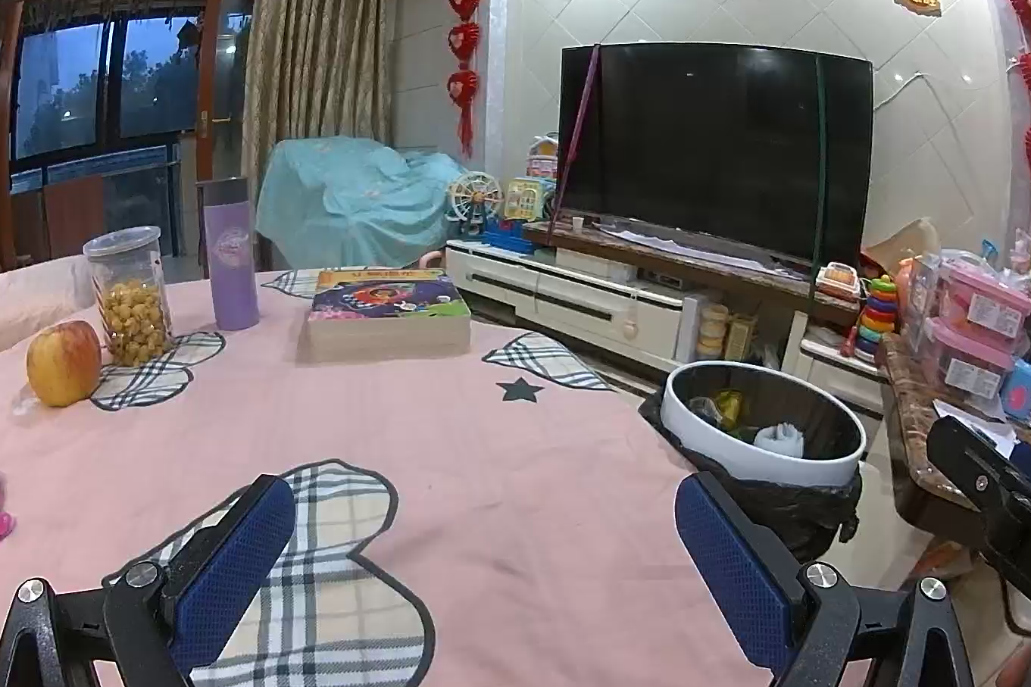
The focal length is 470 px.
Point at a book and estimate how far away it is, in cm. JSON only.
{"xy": [366, 312], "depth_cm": 49.2}
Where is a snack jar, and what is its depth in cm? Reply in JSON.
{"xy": [126, 260], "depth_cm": 41.1}
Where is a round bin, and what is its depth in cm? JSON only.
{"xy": [774, 397], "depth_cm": 42.2}
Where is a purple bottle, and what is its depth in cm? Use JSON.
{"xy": [227, 202], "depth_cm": 48.9}
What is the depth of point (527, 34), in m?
1.92
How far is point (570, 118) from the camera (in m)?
1.64
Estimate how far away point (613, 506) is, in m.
0.28
